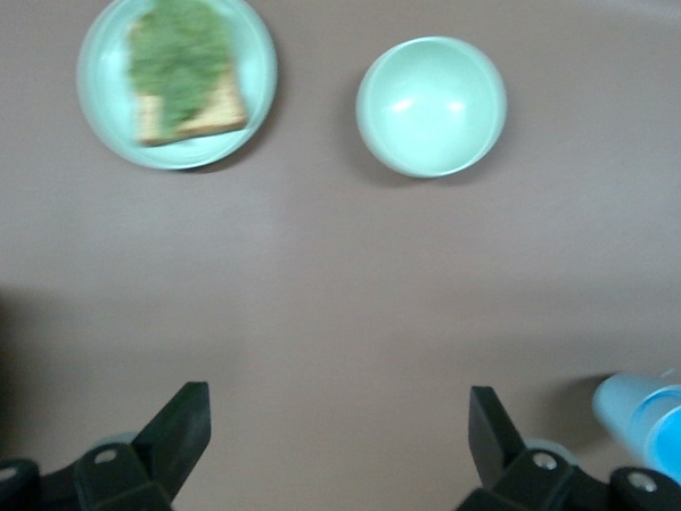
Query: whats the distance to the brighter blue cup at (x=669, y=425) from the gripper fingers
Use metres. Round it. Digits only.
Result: 0.39
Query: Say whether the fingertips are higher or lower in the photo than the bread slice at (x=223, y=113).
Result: lower
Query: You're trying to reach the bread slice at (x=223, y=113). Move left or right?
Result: left
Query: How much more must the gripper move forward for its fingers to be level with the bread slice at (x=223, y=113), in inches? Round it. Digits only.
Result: 12
